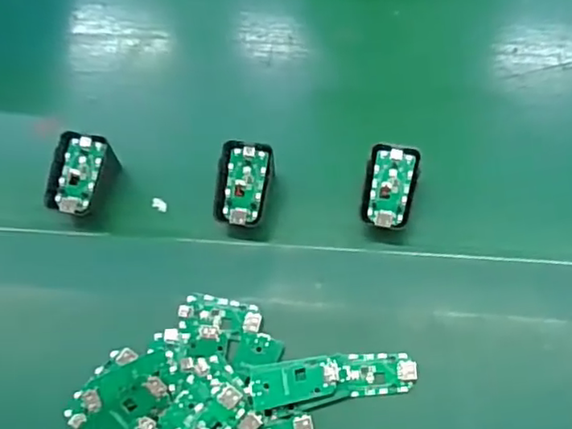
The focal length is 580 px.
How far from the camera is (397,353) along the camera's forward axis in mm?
425

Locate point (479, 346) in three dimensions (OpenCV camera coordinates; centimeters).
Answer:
(14.4, 9.9, 40.9)

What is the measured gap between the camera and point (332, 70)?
0.795 meters

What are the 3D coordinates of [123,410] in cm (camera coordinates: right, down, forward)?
(-11.3, 14.3, 43.9)

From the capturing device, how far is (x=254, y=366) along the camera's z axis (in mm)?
436

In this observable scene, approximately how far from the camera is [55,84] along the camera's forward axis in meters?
0.923

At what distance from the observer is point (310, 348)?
43.9cm

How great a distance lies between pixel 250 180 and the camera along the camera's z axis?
0.504 meters

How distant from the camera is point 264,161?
504mm

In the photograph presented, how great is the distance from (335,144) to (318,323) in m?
0.431

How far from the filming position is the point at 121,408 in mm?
439

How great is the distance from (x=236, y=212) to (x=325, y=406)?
17.7 cm

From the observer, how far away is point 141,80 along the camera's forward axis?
0.640 m

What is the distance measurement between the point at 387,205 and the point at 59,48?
2.070 feet

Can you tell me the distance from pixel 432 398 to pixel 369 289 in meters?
0.110

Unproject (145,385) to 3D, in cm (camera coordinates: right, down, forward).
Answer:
(-9.8, 12.6, 43.9)

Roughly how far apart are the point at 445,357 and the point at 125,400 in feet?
0.770
